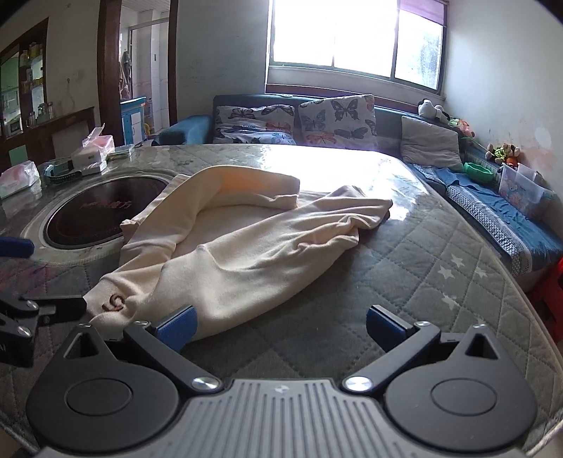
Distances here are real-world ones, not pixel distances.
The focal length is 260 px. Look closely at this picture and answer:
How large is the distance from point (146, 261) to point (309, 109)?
189.5 centimetres

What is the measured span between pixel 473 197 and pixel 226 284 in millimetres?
1676

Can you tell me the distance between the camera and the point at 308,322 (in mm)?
195

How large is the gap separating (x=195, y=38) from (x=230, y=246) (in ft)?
7.240

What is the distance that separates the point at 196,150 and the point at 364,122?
5.333 feet

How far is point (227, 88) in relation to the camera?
181.8cm

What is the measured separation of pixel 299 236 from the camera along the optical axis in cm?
24.3

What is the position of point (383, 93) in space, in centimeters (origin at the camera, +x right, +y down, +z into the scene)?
(108.8, -162.1, 232.0)

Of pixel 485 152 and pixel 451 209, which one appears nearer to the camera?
pixel 451 209

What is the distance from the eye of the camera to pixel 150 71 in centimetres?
309.6

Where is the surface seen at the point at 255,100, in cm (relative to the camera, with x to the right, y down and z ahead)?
(-20.2, -110.1, 179.4)

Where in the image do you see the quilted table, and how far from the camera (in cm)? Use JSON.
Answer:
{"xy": [404, 261], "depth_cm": 26.4}

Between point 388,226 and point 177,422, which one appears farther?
point 388,226

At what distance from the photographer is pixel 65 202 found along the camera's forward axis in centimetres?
35.2

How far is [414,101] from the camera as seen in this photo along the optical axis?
7.676 ft

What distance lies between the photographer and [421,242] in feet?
0.971

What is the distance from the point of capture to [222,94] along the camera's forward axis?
179.7 centimetres
